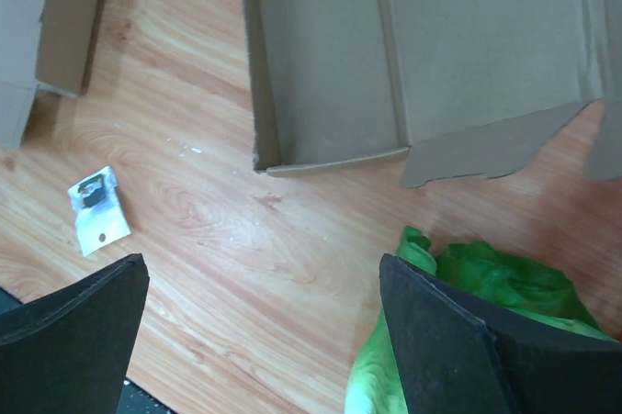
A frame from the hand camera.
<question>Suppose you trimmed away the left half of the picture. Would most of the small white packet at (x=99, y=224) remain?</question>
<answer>no</answer>
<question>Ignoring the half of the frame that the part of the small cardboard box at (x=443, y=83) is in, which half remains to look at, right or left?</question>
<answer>left</answer>
